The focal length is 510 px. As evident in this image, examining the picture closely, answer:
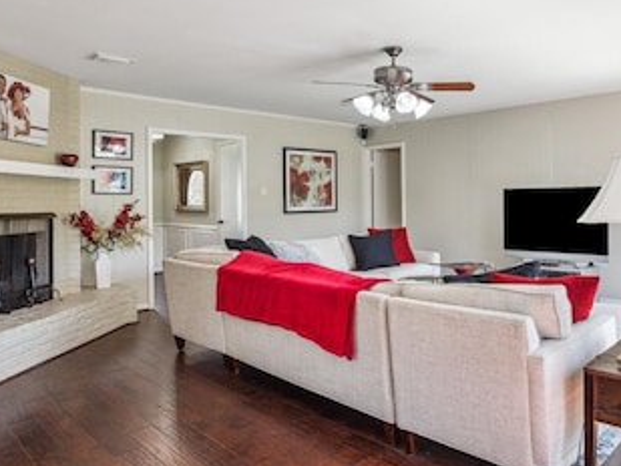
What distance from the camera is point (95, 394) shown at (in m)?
3.70

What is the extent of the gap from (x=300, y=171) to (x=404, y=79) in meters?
3.69

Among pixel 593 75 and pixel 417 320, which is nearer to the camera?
pixel 417 320

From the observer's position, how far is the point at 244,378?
3802 millimetres

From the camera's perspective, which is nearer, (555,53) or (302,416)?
(302,416)

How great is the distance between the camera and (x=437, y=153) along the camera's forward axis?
685 centimetres

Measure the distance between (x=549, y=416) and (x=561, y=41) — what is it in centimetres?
280

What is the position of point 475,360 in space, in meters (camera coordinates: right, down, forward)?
(0.71, 0.54, 2.07)

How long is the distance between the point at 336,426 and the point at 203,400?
943 mm

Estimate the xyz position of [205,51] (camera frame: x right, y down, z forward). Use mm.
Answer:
(-750, -1436, 4226)

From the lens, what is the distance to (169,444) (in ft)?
9.44

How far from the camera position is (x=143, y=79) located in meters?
5.32

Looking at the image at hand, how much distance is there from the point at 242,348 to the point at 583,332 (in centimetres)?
230

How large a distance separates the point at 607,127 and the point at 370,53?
9.49ft

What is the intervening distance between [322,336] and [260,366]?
2.76 feet

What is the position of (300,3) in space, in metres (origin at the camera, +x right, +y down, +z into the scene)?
(-0.03, -1.37, 3.06)

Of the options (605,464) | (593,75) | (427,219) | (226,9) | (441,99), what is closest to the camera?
(605,464)

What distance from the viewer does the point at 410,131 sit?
7165 millimetres

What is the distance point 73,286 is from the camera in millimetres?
5460

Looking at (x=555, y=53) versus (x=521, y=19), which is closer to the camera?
(x=521, y=19)

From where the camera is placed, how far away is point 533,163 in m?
5.66

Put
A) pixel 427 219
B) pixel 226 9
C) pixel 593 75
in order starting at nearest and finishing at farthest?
pixel 226 9 < pixel 593 75 < pixel 427 219

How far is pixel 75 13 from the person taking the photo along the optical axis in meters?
3.59
